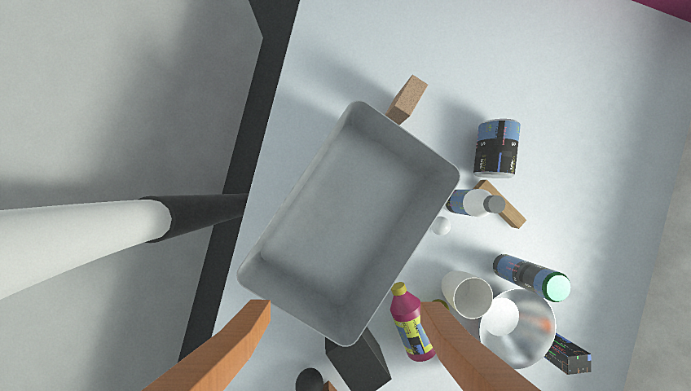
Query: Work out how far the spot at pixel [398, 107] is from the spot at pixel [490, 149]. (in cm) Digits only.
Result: 21
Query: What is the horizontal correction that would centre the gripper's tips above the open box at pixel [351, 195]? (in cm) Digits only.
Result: 4
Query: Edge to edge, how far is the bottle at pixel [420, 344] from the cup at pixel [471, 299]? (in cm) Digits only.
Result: 5
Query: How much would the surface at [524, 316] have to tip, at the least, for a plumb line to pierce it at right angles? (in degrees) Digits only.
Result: 42
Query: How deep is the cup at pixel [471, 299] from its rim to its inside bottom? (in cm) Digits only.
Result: 6
